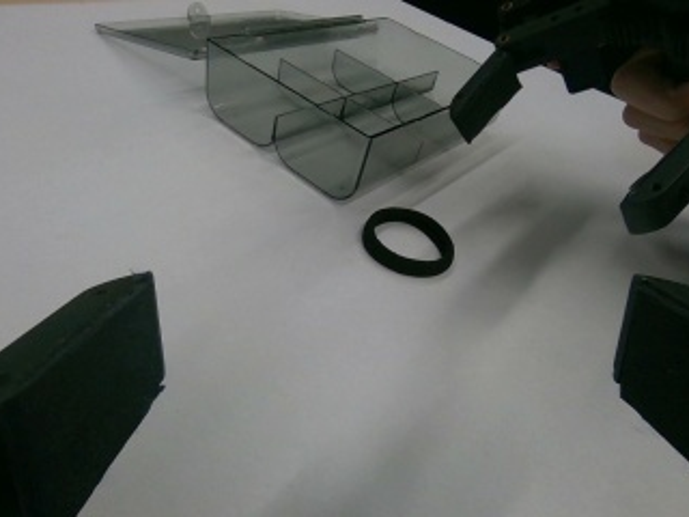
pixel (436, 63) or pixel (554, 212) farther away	pixel (436, 63)
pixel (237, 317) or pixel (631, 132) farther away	pixel (631, 132)
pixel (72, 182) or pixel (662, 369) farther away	pixel (72, 182)
